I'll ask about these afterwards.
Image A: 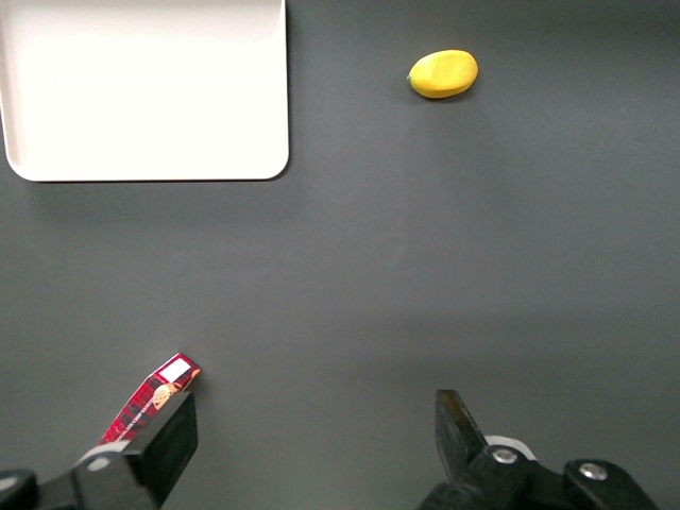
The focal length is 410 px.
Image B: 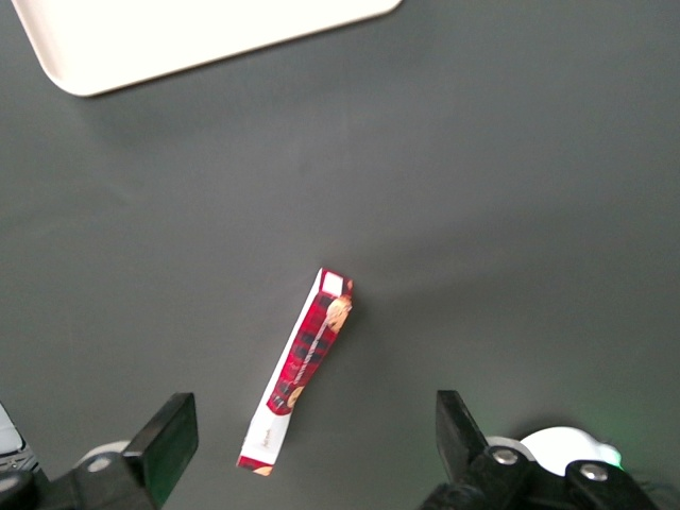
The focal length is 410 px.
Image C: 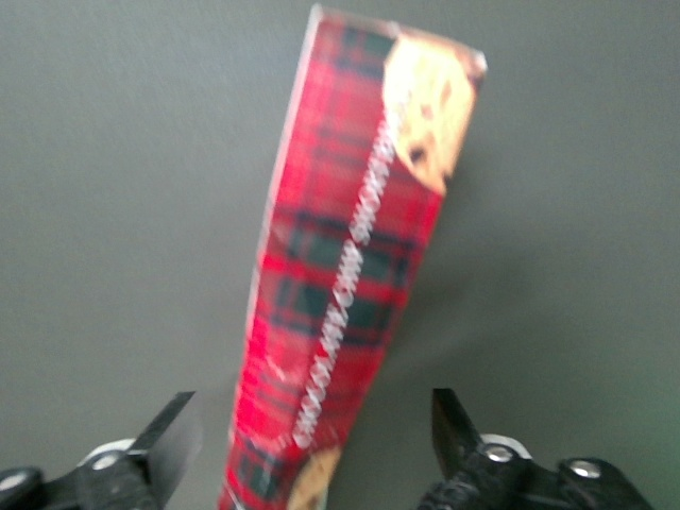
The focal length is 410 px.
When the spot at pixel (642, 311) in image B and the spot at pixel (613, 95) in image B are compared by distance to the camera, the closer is the spot at pixel (613, 95) in image B.
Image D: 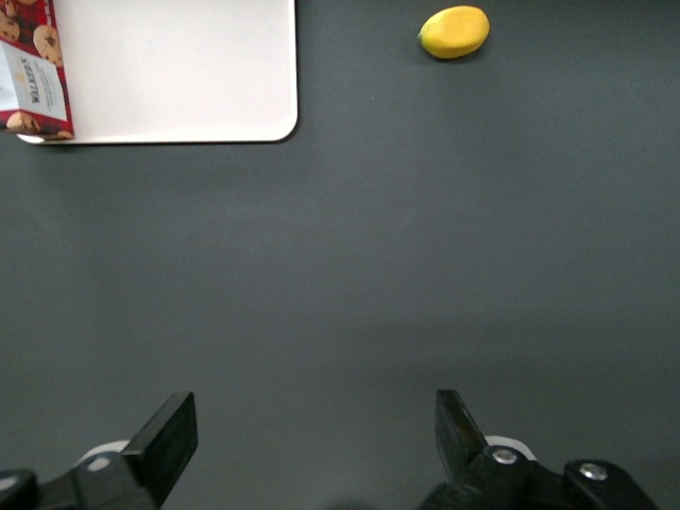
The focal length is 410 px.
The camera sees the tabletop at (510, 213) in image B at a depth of 0.497m.
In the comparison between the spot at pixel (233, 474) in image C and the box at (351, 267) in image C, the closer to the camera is the box at (351, 267) in image C.
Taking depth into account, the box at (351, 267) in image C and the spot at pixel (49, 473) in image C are 0.203m apart.
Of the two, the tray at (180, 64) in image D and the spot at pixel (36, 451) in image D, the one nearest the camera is the tray at (180, 64) in image D.
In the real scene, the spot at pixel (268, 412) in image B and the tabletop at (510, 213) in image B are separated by 0.370m, point to point.
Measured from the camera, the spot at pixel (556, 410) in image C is 0.202m away.
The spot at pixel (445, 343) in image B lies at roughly 0.540m from the camera.
